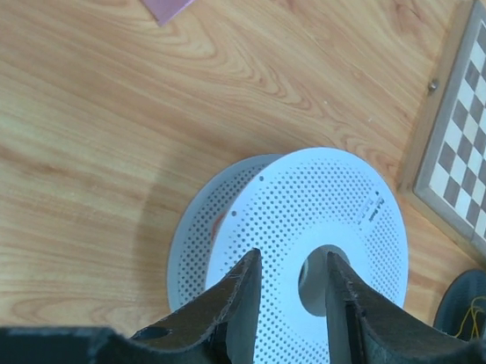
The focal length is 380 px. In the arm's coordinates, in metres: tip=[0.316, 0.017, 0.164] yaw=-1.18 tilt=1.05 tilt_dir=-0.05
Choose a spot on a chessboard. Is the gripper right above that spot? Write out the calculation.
Chessboard: pixel (472, 181)
Where the gripper would land: (163, 238)
Gap right in the image ≈ 0.392 m
Gap up in the image ≈ 0.066 m
Image right, in the arm's axes = (cos(yaw), sin(yaw)) = (cos(-1.18), sin(-1.18)) = (0.381, -0.925)
Image up, in the arm's axes = (-sin(yaw), cos(yaw)) = (0.925, 0.381)
Move = gap right × image right + gap up × image up = 0.392 × (0.381, -0.925) + 0.066 × (0.925, 0.381) = (0.210, -0.337) m
Target = tip + move = (0.316, 0.017) + (0.210, -0.337) = (0.526, -0.320) m
Distance to move = √(0.210² + (-0.337)²) = 0.397 m
Lined up (within 0.02 m)? 0.397 ≥ 0.02, so no
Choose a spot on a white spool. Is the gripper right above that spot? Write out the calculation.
White spool: pixel (314, 203)
Where the gripper would land: (163, 238)
Gap right in the image ≈ 0.086 m
Gap up in the image ≈ 0.026 m
Image right, in the arm's axes = (cos(yaw), sin(yaw)) = (cos(-1.18), sin(-1.18)) = (0.381, -0.925)
Image up, in the arm's axes = (-sin(yaw), cos(yaw)) = (0.925, 0.381)
Move = gap right × image right + gap up × image up = 0.086 × (0.381, -0.925) + 0.026 × (0.925, 0.381) = (0.057, -0.070) m
Target = tip + move = (0.316, 0.017) + (0.057, -0.070) = (0.373, -0.053) m
Distance to move = √(0.057² + (-0.070)²) = 0.090 m
Lined up (within 0.02 m)? 0.090 ≥ 0.02, so no
